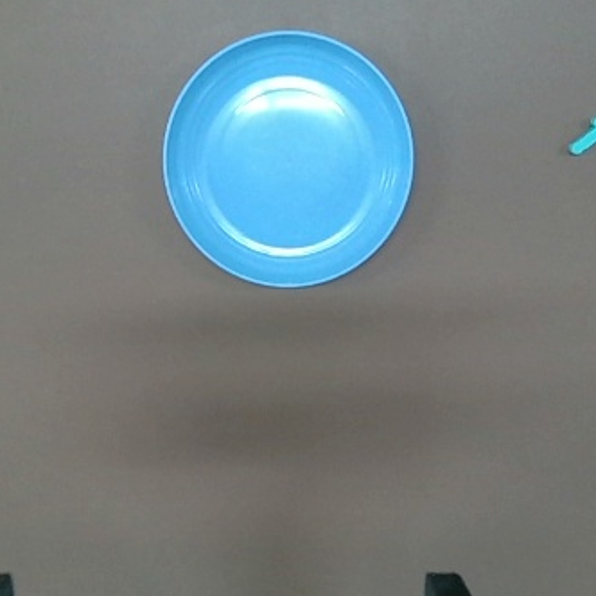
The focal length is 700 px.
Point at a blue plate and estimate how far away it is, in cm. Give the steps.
Position in the image: (286, 137)
Endpoints: (288, 31), (288, 286)
Size in pixels = 286 - 31 = 255 px
Actual size ≈ 19.8 cm
Distance = focal length * actual size / size in pixels = 700 * 19.8 / 255 = 54.4 cm
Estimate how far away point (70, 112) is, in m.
0.57
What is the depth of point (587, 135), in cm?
54.5
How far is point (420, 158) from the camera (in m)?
0.56
